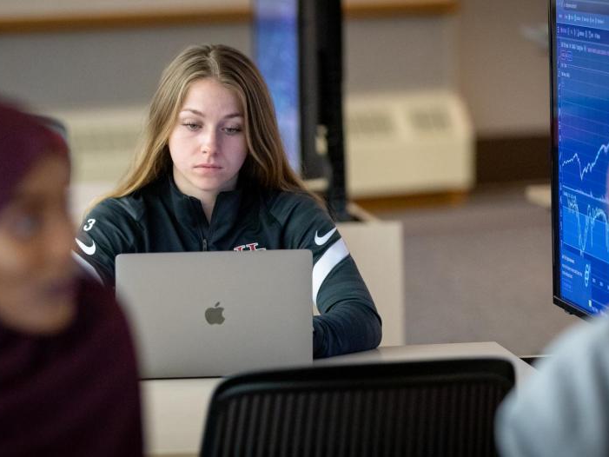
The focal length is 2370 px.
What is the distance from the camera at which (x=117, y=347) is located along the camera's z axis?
2615mm

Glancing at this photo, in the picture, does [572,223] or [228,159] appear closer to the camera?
[572,223]

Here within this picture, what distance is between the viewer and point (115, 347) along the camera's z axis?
261 cm

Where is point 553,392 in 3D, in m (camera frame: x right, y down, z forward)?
(0.26, 0.17, 2.46)

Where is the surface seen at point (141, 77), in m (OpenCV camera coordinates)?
(-0.94, -0.87, 13.72)

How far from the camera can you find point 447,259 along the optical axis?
39.1ft

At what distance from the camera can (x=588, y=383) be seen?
2426 millimetres

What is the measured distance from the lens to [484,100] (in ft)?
48.2

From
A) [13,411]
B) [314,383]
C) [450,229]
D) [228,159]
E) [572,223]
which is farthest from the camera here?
[450,229]

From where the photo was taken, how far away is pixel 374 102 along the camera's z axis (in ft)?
47.1

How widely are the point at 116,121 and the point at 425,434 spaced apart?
10659 mm

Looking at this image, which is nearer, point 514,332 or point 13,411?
point 13,411

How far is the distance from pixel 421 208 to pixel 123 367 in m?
12.0

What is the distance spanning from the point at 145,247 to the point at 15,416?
2.61m

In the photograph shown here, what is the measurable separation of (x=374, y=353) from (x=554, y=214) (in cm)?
62

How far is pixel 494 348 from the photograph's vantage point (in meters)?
4.46

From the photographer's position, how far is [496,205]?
1434cm

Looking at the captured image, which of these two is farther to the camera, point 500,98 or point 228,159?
point 500,98

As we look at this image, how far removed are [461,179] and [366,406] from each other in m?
11.4

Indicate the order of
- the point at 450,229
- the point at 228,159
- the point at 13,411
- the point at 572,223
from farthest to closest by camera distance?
the point at 450,229 → the point at 228,159 → the point at 572,223 → the point at 13,411

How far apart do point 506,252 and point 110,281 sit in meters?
7.34

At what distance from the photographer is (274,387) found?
2950mm

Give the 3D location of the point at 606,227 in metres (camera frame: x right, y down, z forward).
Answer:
(0.45, 0.00, 3.55)
